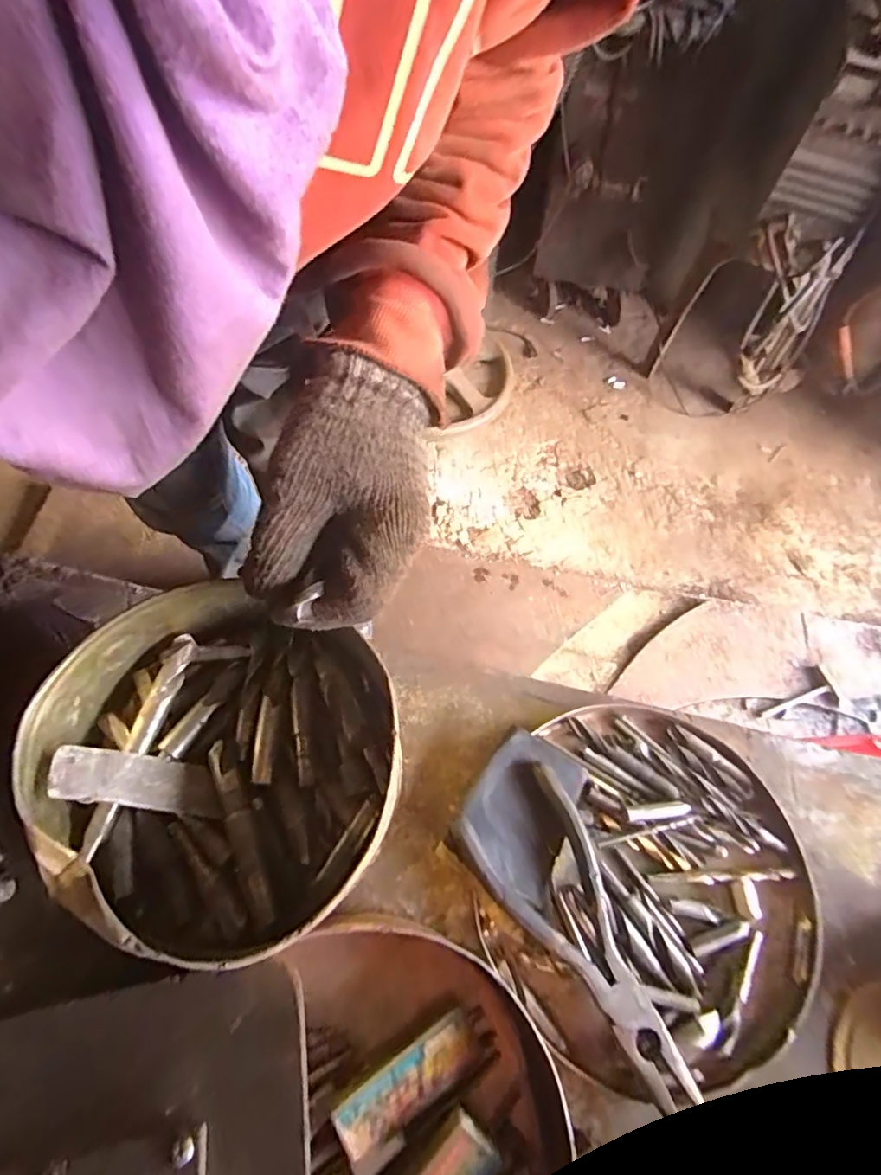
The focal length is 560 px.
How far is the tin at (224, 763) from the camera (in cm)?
32.0
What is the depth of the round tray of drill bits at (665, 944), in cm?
33.9
